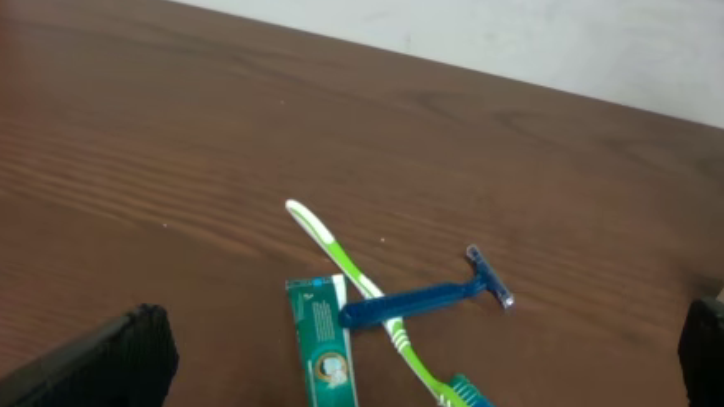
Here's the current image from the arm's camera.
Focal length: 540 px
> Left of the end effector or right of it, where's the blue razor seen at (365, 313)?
It's left for the blue razor seen at (365, 313).
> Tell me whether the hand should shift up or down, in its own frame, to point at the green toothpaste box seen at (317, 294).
To aim directly at the green toothpaste box seen at (317, 294), the end effector must shift, in its own frame, down.
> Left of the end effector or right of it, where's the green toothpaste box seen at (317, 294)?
It's left for the green toothpaste box seen at (317, 294).
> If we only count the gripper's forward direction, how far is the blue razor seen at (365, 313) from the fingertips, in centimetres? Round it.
14 cm in the pointing direction.
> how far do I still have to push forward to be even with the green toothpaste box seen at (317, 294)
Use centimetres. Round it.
15 cm.
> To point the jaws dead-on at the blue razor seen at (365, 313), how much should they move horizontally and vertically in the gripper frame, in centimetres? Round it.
To line the gripper up with the blue razor seen at (365, 313) in its own frame, it should move 3 cm to the left and 14 cm down.
